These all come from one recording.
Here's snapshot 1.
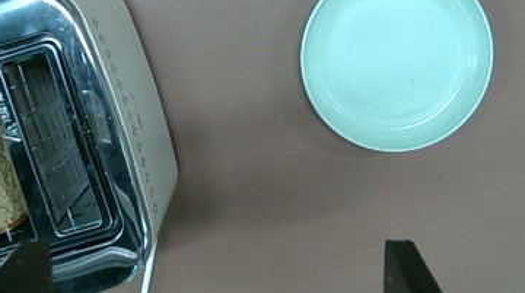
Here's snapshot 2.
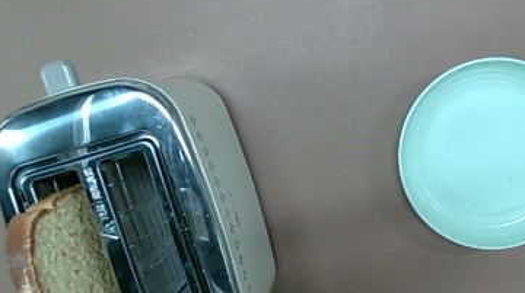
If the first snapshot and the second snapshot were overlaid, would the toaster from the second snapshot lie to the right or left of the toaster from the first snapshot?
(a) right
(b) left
a

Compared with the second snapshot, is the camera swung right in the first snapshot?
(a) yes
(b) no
a

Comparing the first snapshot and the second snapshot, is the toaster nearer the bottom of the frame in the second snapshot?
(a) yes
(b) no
a

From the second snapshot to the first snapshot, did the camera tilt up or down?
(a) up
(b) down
b

